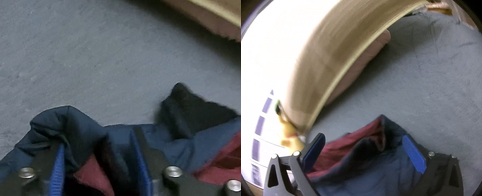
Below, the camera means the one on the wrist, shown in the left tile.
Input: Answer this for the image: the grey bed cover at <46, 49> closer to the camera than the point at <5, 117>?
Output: no
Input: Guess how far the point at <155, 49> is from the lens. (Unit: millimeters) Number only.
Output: 316
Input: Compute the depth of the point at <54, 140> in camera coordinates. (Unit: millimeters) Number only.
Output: 107
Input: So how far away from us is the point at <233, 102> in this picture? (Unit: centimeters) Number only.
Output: 37.1
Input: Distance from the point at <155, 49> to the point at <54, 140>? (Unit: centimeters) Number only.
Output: 24.7
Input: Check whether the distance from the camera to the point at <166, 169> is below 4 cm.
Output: no
